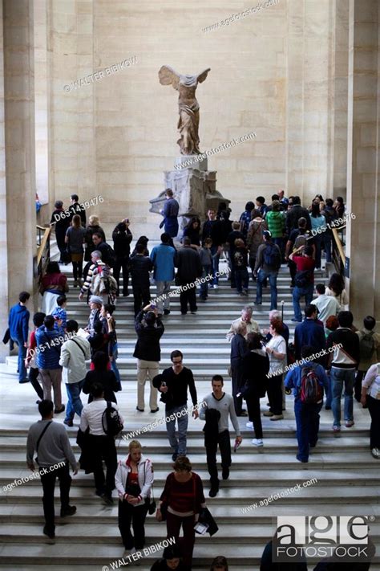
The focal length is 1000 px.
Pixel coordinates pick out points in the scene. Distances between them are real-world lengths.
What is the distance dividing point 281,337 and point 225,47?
54.7ft

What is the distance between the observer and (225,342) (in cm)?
1927

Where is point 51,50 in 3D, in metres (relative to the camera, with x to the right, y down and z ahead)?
(-3.88, -6.57, 28.08)

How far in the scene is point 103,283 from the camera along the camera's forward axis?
18.1 meters

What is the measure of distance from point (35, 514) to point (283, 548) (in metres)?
4.38

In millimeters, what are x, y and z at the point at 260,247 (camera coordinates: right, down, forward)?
(1395, -749, 19906)

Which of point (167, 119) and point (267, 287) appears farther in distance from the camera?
point (167, 119)

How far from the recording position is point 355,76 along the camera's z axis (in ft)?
63.0

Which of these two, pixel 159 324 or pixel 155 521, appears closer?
pixel 155 521

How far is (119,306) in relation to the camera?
808 inches

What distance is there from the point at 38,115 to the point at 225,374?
1251 centimetres

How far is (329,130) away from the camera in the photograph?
1112 inches

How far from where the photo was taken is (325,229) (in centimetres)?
2184

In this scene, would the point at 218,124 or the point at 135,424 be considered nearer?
the point at 135,424

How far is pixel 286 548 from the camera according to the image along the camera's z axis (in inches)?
402

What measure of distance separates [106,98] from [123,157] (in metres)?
1.84

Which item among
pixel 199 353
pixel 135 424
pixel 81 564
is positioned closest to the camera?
pixel 81 564

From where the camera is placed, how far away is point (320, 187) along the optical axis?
28.9m

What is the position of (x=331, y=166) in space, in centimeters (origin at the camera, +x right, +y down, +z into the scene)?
(394, -330, 2788)

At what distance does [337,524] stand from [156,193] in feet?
60.9

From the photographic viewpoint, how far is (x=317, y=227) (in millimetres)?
22109

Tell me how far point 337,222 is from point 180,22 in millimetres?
10644

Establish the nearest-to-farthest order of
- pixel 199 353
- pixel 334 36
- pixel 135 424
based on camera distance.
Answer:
pixel 135 424, pixel 199 353, pixel 334 36
